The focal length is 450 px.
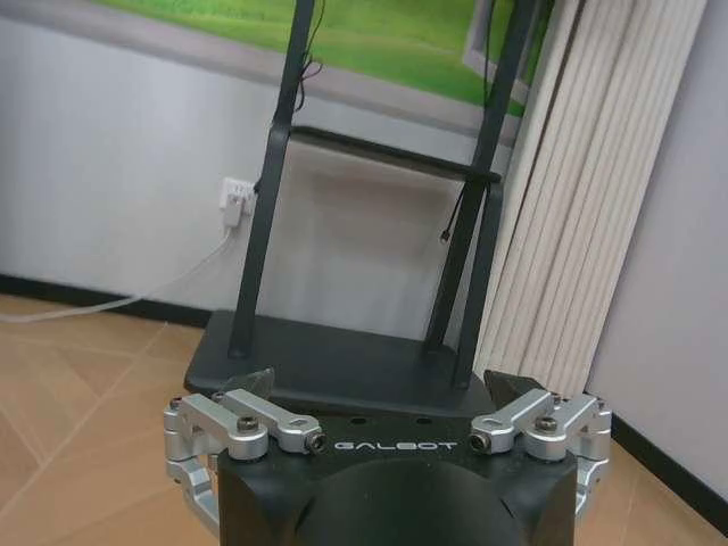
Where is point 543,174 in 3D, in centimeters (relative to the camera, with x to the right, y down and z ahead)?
(47.8, -26.3, 114.4)

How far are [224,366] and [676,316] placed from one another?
1067mm

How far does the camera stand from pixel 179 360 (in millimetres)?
1071

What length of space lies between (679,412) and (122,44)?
63.26 inches

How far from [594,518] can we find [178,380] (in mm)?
876

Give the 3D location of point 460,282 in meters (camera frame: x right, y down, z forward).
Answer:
(0.290, 0.017, 1.264)

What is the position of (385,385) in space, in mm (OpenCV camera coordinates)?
(61, 241, 990)

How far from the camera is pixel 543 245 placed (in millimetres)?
1182

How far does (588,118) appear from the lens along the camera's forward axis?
3.699 ft

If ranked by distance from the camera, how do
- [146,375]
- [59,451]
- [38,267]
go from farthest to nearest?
[38,267], [146,375], [59,451]

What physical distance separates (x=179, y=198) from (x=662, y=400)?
4.371 ft

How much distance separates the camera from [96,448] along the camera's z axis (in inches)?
28.18

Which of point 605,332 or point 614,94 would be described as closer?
point 614,94

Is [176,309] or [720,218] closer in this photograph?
[720,218]

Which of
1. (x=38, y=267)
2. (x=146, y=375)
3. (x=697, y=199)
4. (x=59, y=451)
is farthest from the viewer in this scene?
(x=38, y=267)

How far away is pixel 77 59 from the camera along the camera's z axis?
1.09 meters

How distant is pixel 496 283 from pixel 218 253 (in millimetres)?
764

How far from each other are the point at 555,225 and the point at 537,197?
0.10 metres

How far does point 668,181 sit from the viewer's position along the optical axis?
3.808 ft

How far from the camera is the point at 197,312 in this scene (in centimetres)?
126.2

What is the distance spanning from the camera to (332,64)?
3.810 feet

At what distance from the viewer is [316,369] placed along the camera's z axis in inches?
39.01

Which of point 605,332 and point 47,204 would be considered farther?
point 605,332
